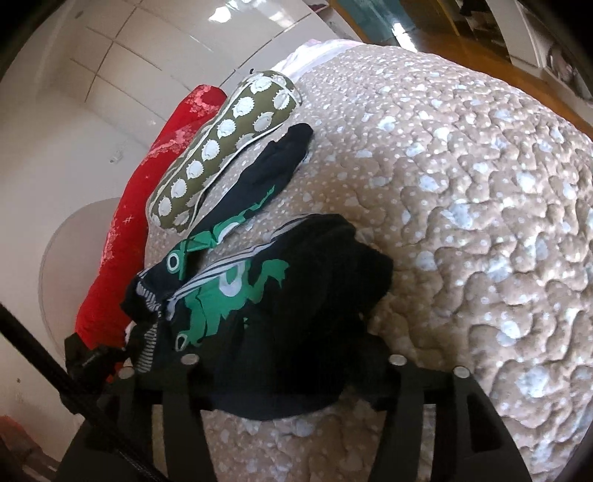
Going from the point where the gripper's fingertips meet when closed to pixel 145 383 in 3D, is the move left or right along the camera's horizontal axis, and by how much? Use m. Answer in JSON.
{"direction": "left", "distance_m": 0.057}

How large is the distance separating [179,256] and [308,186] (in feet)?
0.619

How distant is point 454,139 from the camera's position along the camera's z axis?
0.106 metres

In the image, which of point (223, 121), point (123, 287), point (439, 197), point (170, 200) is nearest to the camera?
point (439, 197)

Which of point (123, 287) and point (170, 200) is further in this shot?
point (123, 287)

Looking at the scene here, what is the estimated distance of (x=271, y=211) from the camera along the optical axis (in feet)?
0.730

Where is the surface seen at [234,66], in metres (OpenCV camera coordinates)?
(-0.501, -1.607, 1.392)

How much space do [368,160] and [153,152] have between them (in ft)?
2.982

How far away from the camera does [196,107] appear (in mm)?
965

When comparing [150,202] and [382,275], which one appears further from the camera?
[150,202]

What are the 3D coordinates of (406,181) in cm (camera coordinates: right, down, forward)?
(7.0, -4.6, 12.4)

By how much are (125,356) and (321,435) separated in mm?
287

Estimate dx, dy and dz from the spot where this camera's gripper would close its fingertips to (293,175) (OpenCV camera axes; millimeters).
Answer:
(-1, -118, 96)

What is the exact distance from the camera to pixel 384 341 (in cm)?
9.5

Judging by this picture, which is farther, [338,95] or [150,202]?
[150,202]

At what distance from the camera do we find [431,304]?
0.090 m

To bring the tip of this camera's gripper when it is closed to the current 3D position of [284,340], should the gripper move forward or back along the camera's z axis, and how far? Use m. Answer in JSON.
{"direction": "back", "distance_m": 0.037}

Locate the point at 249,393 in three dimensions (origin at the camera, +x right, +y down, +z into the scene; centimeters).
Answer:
(-1.6, 5.2, 7.3)

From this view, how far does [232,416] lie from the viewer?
0.137 metres

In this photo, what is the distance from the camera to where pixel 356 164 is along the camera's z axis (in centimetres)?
15.9

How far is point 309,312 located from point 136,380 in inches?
3.15

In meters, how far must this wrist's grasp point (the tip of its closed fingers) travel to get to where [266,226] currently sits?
0.112

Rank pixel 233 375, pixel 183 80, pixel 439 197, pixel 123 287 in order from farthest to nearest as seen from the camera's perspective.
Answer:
pixel 183 80 > pixel 123 287 > pixel 439 197 > pixel 233 375

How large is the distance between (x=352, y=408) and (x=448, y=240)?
0.317 ft

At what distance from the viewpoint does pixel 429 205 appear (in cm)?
10.8

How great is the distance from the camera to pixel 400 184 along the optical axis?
12.6 centimetres

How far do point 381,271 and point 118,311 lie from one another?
70.1cm
